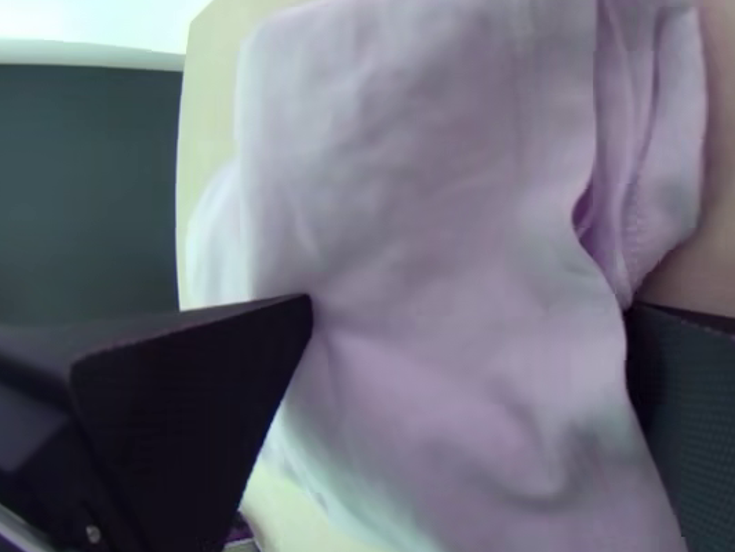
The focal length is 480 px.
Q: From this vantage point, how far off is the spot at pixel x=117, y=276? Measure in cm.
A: 146.0cm.
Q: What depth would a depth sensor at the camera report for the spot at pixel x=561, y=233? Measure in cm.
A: 8.5cm.
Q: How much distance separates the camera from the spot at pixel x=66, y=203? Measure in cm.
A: 132.3cm.
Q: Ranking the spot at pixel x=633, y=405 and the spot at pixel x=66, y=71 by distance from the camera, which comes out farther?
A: The spot at pixel x=66, y=71.
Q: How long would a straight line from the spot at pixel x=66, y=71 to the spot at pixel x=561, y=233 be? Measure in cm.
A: 168.5cm.
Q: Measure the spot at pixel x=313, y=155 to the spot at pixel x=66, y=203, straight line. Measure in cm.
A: 157.0cm.
